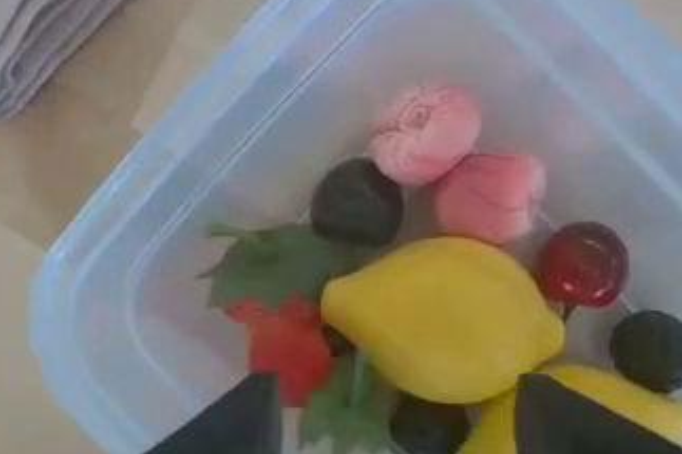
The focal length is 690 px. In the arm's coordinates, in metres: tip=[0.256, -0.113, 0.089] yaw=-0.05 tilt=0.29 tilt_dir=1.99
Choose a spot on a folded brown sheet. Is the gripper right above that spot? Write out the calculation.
Folded brown sheet: at (32, 3)
Spot straight below the gripper: (421, 371)
Offset right in the image ~ -0.107 m
Offset up in the image ~ 0.091 m
Image right, in the arm's axes = (cos(yaw), sin(yaw)) = (cos(-0.05), sin(-0.05)) = (0.999, -0.050)
Image up, in the arm's axes = (-sin(yaw), cos(yaw)) = (0.050, 0.999)
Move = offset right * image right + offset up * image up = -0.107 * (0.999, -0.050) + 0.091 * (0.050, 0.999) = (-0.102, 0.096) m
New position = tip + move = (0.256, -0.113) + (-0.102, 0.096) = (0.154, -0.017) m
Distance to move = sqrt((-0.102)**2 + 0.096**2) = 0.140 m
Lined up (within 0.02 m)? 0.140 >= 0.02, so no
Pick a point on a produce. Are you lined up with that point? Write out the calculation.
Produce: at (442, 319)
Spot straight below the gripper: (421, 371)
Offset right in the image ~ 0.003 m
Offset up in the image ~ 0.011 m
Image right, in the arm's axes = (cos(yaw), sin(yaw)) = (cos(-0.05), sin(-0.05)) = (0.999, -0.050)
Image up, in the arm's axes = (-sin(yaw), cos(yaw)) = (0.050, 0.999)
Move = offset right * image right + offset up * image up = 0.003 * (0.999, -0.050) + 0.011 * (0.050, 0.999) = (0.004, 0.011) m
New position = tip + move = (0.256, -0.113) + (0.004, 0.011) = (0.260, -0.102) m
Distance to move = sqrt(0.004**2 + 0.011**2) = 0.012 m
Lined up (within 0.02 m)? 0.012 < 0.02, so yes
